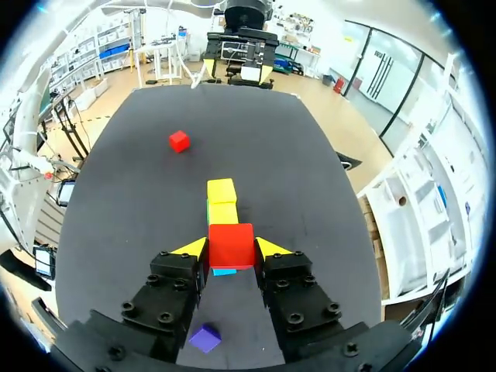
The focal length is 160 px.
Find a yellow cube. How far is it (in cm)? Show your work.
Location: (221, 191)
Opposite edges: (206, 192), (234, 190)
Apparent span = √((234 − 206)² + (192 − 190)²) = 28 px
Actual span ≈ 3.2 cm
Depth = focal length × actual span ÷ apparent span = 160 × 3.2 ÷ 28 = 18.3 cm
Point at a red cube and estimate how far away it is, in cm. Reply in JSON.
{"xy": [231, 242], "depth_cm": 11.2}
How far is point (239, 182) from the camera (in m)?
0.308
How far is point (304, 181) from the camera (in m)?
0.332
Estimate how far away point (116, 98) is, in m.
1.793
